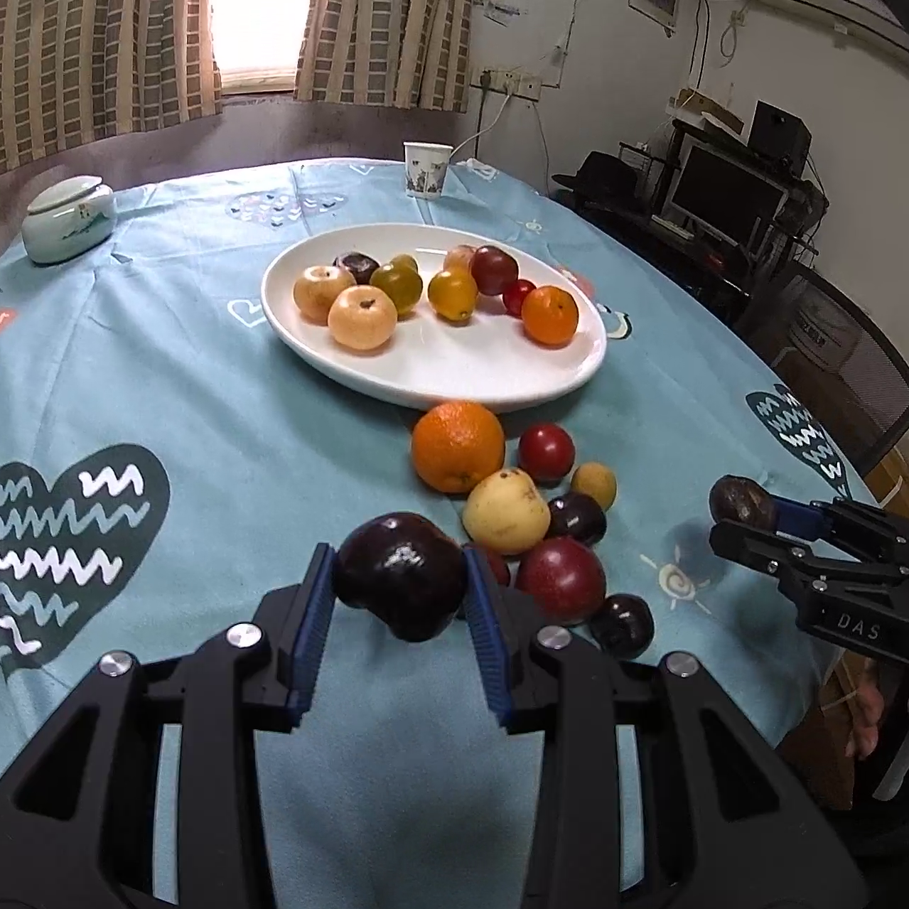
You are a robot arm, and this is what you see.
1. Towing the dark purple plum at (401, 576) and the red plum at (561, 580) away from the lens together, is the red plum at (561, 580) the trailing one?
no
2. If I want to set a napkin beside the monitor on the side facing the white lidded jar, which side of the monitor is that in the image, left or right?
left
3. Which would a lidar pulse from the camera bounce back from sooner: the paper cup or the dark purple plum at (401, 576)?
the dark purple plum
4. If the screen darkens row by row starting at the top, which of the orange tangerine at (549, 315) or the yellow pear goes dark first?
the orange tangerine
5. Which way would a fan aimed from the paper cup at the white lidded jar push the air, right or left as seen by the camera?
left
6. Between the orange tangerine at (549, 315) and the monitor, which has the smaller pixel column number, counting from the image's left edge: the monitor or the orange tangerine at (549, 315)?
the orange tangerine
